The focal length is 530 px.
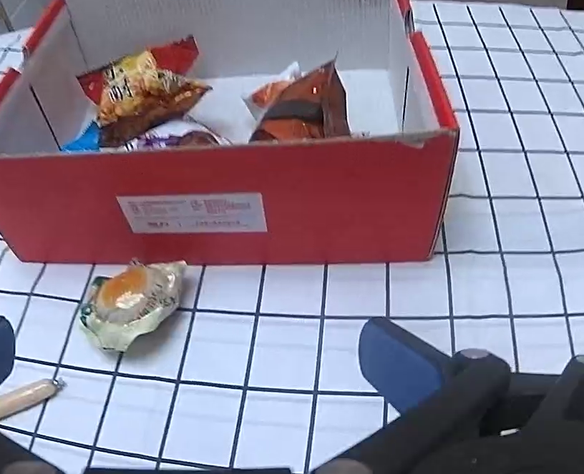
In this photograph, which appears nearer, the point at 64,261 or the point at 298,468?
the point at 298,468

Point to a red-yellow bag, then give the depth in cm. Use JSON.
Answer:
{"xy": [140, 86], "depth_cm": 35.5}

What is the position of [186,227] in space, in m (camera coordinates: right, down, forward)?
(-0.059, -0.005, 0.297)

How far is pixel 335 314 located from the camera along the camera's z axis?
1.006ft

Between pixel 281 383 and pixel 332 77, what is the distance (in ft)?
0.575

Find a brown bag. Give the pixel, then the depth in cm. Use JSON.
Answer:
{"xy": [305, 108], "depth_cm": 28.7}

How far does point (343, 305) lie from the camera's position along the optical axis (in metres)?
0.310

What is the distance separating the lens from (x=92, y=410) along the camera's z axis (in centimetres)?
27.2

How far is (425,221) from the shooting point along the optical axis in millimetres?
290

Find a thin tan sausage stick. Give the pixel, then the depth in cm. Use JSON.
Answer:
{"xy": [18, 400], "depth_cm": 26.7}

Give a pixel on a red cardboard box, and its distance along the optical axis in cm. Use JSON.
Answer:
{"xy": [343, 176], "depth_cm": 25.9}

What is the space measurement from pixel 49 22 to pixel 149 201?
205mm

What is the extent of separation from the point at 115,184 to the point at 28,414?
145 mm

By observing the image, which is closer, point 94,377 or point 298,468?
point 298,468

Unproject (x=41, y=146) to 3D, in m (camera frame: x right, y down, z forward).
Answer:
(-0.184, -0.066, 0.361)

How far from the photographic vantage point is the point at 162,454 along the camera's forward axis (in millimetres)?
257

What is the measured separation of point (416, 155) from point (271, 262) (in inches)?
4.64

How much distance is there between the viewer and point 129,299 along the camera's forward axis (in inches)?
11.06

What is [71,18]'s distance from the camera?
15.63 inches

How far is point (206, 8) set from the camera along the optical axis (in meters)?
0.400

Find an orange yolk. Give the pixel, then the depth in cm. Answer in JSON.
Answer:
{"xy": [132, 299], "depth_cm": 28.1}

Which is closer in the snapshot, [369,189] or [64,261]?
[369,189]
